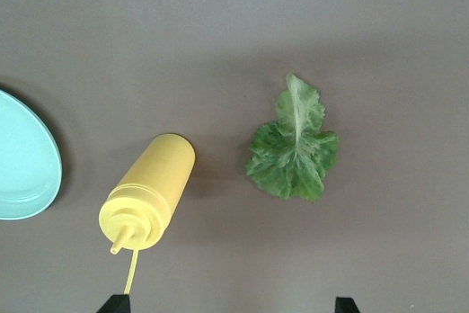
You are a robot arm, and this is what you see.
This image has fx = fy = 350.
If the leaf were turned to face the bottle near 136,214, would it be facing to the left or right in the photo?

left

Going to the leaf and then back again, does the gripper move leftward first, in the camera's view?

no

